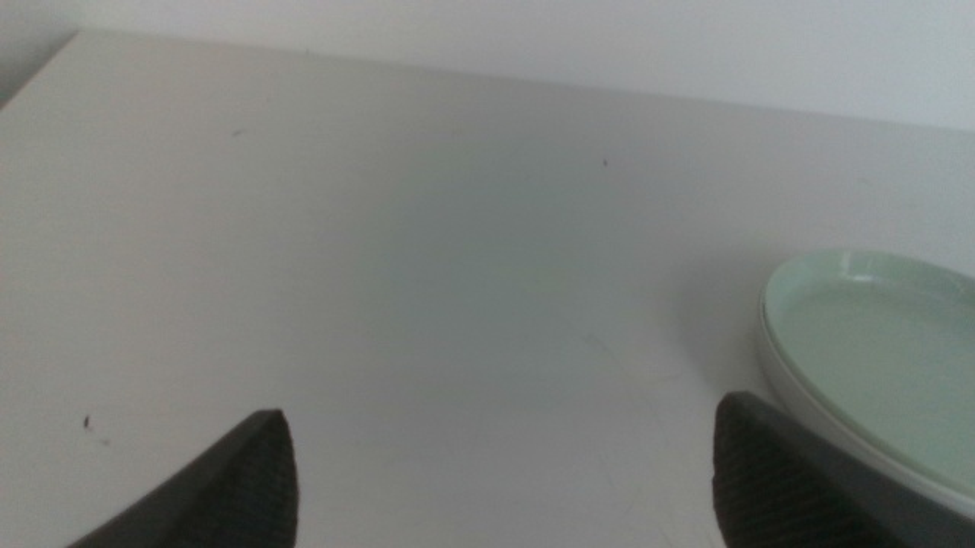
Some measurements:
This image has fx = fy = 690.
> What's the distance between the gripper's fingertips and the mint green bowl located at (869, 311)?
approx. 36.7 centimeters
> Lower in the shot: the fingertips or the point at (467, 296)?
the fingertips
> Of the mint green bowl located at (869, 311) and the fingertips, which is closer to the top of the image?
the mint green bowl located at (869, 311)
